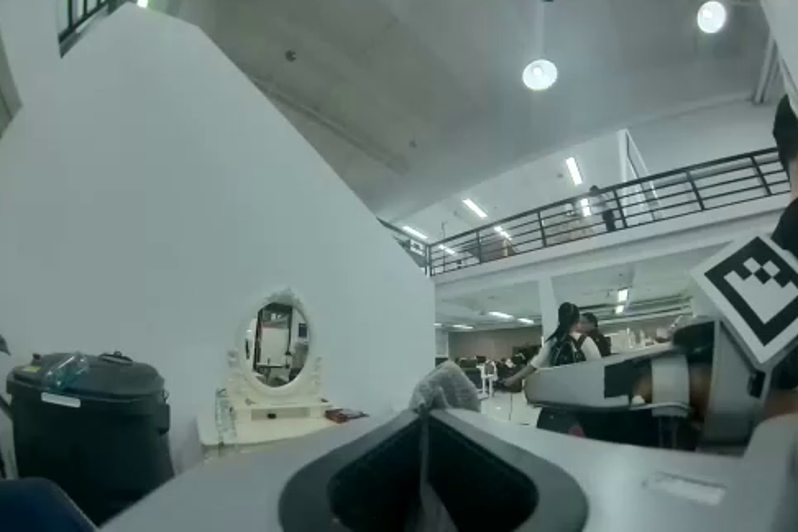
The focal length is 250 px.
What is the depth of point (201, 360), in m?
1.120
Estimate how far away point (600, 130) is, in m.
3.397
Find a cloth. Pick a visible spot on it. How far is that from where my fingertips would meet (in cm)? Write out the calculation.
Where the fingertips would meet: pixel (433, 407), depth ≈ 11.0 cm
Cloth: pixel (444, 389), depth ≈ 11.3 cm
Forward = object depth - fingertip depth = 11.3 - 11.0 = 0.3 cm
Right of the fingertips ≈ 0.5 cm
Down from the fingertips ≈ -0.7 cm
Straight-line distance = √(forward² + right² + down²) = √(0.3² + 0.5² + (-0.7)²) = 0.9 cm
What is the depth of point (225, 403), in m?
1.037
